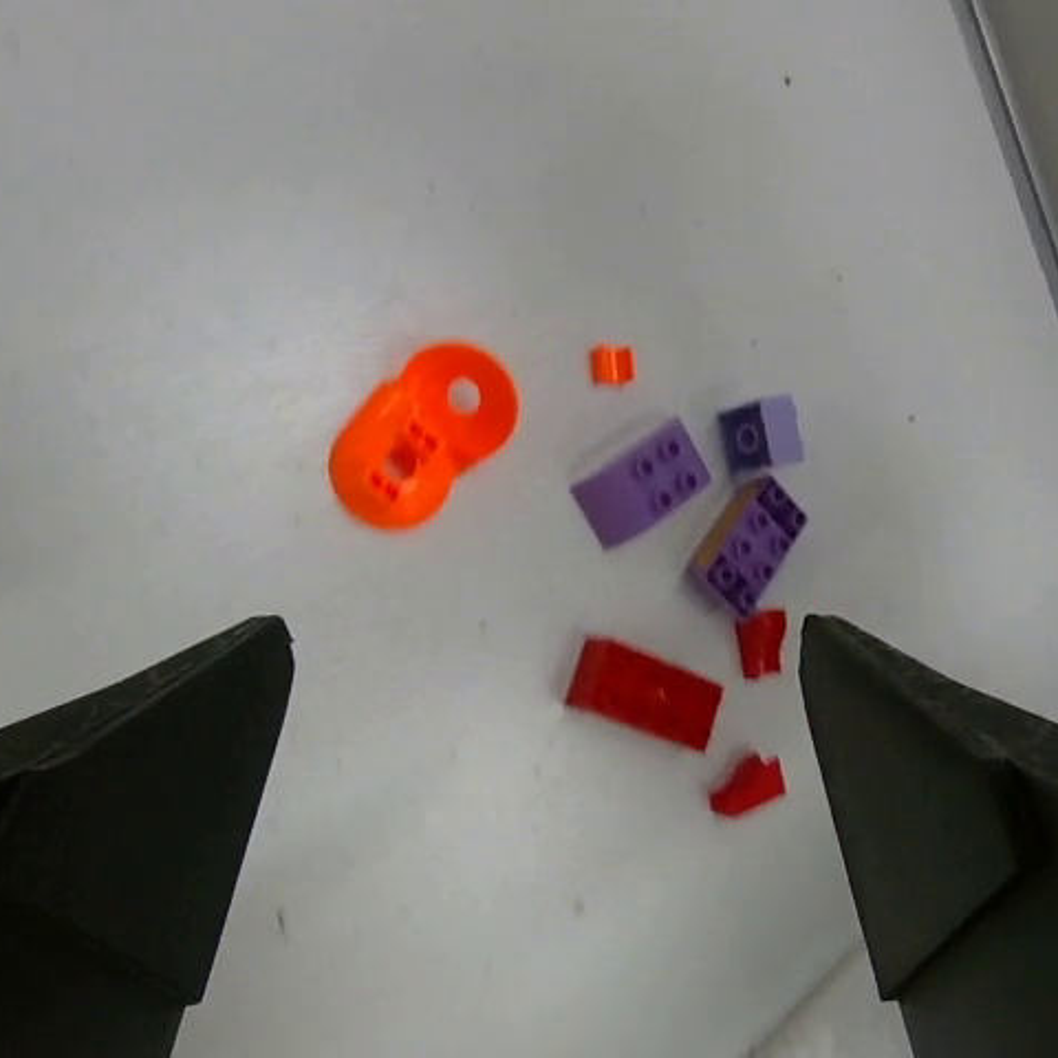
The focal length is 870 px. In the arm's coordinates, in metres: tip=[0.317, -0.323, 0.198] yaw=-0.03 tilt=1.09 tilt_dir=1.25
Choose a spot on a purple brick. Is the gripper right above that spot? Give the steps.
Purple brick: at (657, 474)
Where the gripper would land: (316, 643)
Offset right in the image ≈ 0.135 m
Offset up in the image ≈ 0.070 m
Image right, in the arm's axes = (cos(yaw), sin(yaw)) = (cos(-0.03), sin(-0.03)) = (1.000, -0.030)
Image up, in the arm's axes = (-sin(yaw), cos(yaw)) = (0.030, 1.000)
Move = offset right × image right + offset up × image up = 0.135 × (1.000, -0.030) + 0.070 × (0.030, 1.000) = (0.137, 0.066) m
New position = tip + move = (0.317, -0.323) + (0.137, 0.066) = (0.454, -0.257) m
Distance to move = √(0.137² + 0.066²) = 0.152 m
Lined up (within 0.02 m)? 0.152 ≥ 0.02, so no
